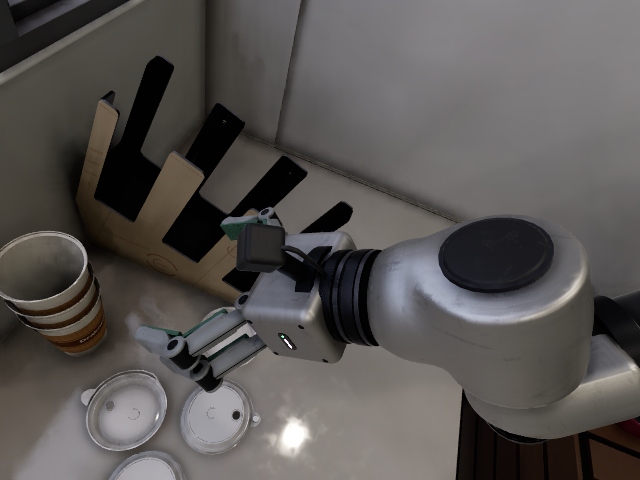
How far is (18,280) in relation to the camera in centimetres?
43.7

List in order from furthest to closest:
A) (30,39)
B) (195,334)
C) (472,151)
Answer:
1. (472,151)
2. (30,39)
3. (195,334)

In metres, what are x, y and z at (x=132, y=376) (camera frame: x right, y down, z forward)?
(-0.257, 0.187, 0.536)

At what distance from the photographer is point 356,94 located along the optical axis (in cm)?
74.5

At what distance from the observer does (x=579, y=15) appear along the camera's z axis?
1.817ft

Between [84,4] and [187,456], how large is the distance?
0.56 metres

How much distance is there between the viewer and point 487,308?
6.98 inches

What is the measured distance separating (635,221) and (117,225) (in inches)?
36.69

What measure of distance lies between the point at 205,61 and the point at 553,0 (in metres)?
0.60

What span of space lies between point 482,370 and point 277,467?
42.9 centimetres

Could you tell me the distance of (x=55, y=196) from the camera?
52.3 centimetres

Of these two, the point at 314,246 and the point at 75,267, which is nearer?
the point at 314,246

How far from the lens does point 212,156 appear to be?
1.835 feet

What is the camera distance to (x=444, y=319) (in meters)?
0.19

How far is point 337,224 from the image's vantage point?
564 mm

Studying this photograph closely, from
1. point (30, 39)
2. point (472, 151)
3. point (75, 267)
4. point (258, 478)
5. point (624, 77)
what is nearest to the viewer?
point (30, 39)

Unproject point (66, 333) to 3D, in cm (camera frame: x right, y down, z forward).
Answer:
(-29.9, 11.0, 46.0)

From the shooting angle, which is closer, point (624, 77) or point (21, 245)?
point (21, 245)

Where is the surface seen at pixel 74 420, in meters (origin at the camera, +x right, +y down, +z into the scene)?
(-0.314, 0.231, 0.500)

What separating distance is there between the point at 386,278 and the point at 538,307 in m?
0.08

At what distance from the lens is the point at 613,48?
570mm

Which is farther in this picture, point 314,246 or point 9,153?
point 9,153

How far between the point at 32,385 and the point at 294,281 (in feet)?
1.54
